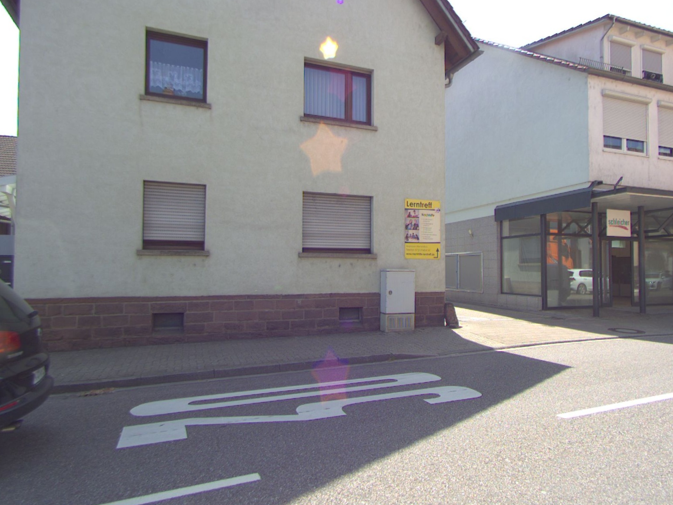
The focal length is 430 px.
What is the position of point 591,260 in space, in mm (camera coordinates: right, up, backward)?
(7620, -229, -12641)

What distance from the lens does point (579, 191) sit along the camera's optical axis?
12246 mm

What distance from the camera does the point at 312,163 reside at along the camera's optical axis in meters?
9.58

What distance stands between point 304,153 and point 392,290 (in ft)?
11.7

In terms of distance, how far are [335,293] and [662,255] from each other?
14849 millimetres

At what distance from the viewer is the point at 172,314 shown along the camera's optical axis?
870 centimetres

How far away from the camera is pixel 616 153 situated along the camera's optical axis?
41.6 ft

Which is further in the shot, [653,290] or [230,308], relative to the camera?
[653,290]

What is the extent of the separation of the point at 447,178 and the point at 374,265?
406 inches

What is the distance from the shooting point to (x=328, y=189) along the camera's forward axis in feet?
31.8

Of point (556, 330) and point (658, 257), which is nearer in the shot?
point (556, 330)

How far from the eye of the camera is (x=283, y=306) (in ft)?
30.4

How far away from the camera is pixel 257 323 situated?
29.8ft

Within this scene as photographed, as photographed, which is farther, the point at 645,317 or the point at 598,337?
the point at 645,317

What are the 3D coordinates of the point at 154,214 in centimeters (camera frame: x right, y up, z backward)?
(-363, 72, -857)

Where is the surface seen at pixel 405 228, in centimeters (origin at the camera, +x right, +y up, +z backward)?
(167, 55, -1033)

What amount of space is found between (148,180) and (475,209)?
12.6 metres

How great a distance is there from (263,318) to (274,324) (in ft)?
0.92

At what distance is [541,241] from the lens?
14.2 metres

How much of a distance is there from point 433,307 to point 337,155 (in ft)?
14.0

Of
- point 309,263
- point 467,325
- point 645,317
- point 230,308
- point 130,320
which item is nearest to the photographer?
point 130,320

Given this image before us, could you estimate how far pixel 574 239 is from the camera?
47.8ft

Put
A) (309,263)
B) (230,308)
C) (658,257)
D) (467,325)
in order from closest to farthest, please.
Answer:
(230,308) < (309,263) < (467,325) < (658,257)
